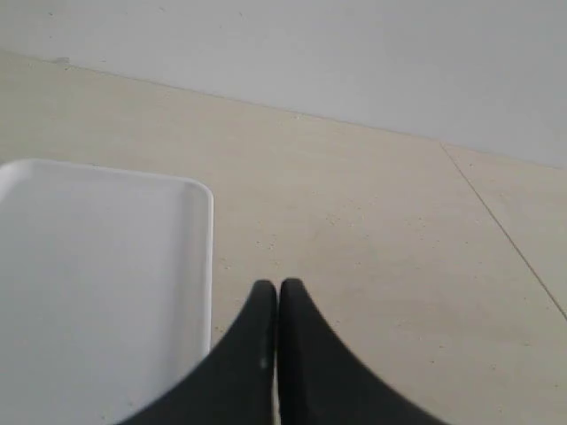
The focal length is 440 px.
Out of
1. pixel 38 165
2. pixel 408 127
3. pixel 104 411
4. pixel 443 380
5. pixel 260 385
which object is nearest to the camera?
pixel 260 385

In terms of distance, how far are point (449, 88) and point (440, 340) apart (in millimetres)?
409

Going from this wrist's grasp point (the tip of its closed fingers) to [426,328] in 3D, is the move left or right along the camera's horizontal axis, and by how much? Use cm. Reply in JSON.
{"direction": "right", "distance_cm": 12.5}

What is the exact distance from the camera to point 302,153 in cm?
58.2

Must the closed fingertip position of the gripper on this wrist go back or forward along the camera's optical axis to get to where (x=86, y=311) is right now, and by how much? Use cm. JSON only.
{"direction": "forward", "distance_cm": 18.7}

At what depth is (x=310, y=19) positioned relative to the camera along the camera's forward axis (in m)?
0.591

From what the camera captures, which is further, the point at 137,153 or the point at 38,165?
the point at 137,153

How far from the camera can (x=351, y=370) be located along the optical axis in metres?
0.076

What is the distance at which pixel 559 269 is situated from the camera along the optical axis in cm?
50.2

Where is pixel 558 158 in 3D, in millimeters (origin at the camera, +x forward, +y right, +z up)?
(728, 458, 60)

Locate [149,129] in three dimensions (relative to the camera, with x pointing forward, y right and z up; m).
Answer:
(0.533, -0.161, 0.079)

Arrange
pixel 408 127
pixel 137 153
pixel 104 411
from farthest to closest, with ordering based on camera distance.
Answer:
pixel 408 127
pixel 137 153
pixel 104 411

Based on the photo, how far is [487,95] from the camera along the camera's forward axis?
65.2 centimetres

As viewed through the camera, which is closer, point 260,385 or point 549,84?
point 260,385

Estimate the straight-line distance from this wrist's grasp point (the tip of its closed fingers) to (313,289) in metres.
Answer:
0.268

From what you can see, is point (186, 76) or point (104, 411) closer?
point (104, 411)

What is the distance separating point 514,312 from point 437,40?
0.371 metres

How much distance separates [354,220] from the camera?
48.3 centimetres

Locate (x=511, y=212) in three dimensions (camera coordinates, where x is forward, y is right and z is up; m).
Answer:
(0.585, 0.305, -0.024)

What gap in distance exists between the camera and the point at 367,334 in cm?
35.5

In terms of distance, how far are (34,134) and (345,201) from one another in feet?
1.139

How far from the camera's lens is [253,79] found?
0.642m

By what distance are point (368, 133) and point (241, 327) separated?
63.3 centimetres

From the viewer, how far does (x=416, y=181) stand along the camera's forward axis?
1.951 ft

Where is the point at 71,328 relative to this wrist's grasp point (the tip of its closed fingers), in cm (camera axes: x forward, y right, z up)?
(17.3, -13.9, -5.8)

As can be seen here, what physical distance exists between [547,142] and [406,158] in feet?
0.835

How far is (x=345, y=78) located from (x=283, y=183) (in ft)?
0.736
